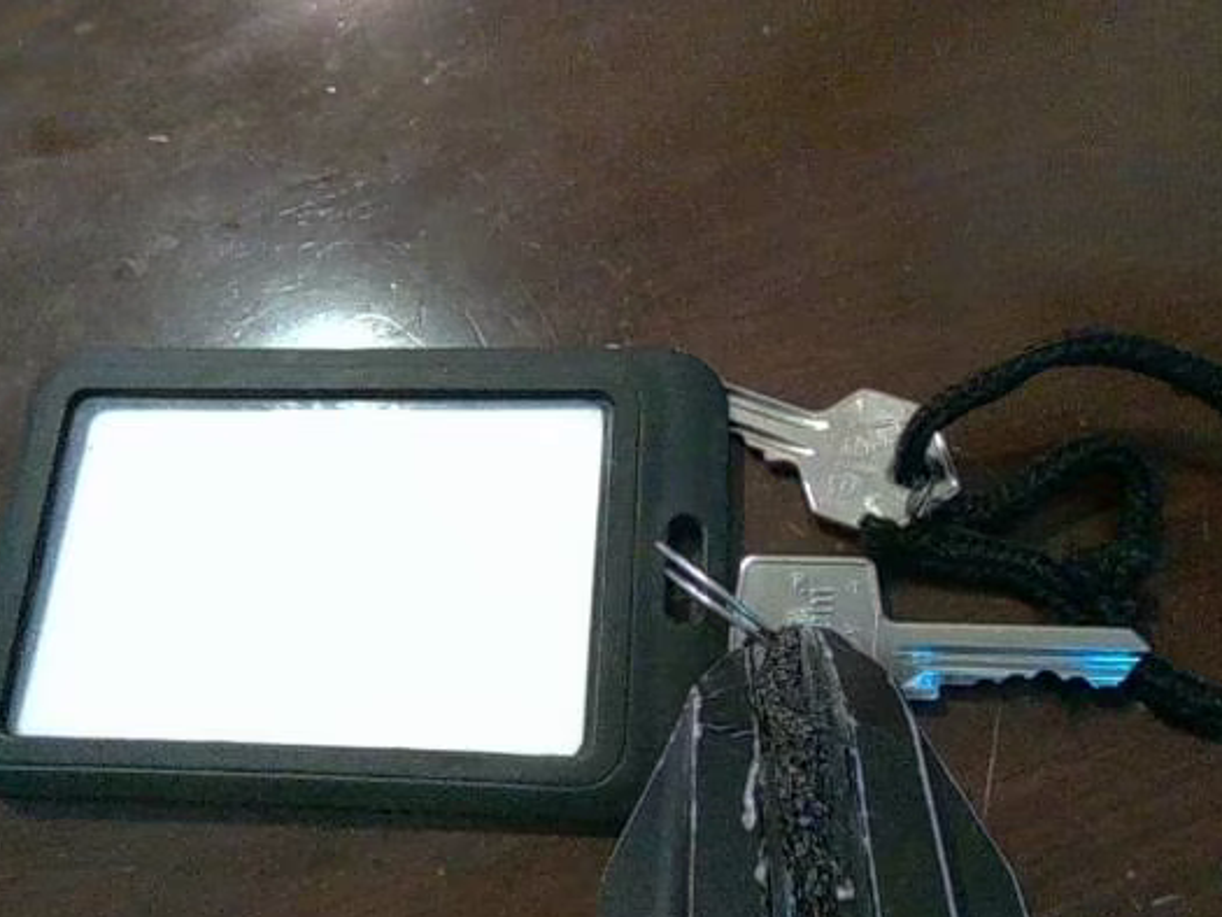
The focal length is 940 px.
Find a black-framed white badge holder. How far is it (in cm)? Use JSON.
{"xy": [327, 580], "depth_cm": 12.6}
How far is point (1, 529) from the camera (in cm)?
13.1
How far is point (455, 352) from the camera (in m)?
0.135
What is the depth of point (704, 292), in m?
0.140
